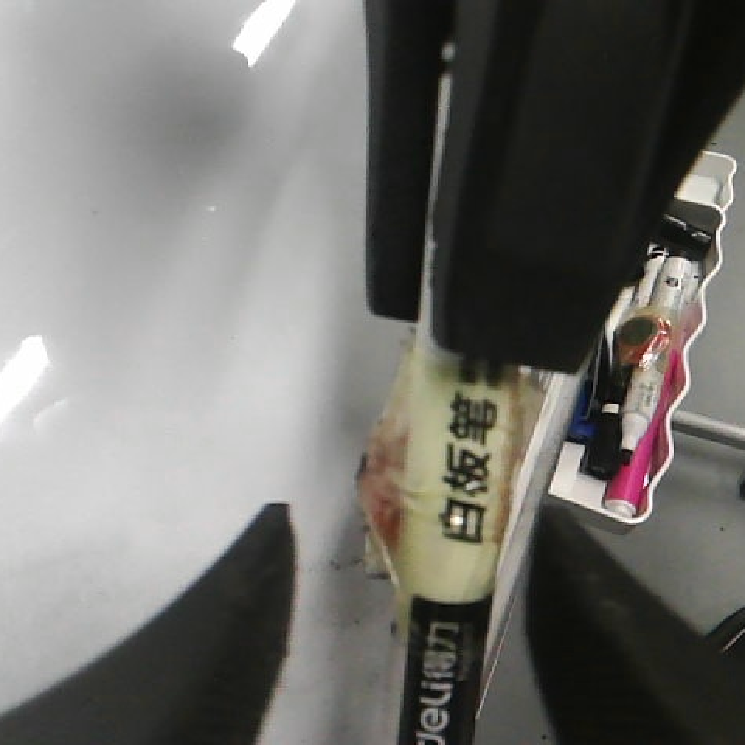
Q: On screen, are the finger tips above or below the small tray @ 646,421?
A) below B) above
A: A
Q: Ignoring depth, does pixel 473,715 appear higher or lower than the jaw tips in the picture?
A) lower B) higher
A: A
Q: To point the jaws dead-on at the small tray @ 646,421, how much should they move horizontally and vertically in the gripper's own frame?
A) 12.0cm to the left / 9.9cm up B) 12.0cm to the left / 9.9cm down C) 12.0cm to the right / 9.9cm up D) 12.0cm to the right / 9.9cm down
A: D
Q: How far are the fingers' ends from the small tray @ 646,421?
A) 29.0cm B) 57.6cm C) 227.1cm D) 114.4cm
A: A
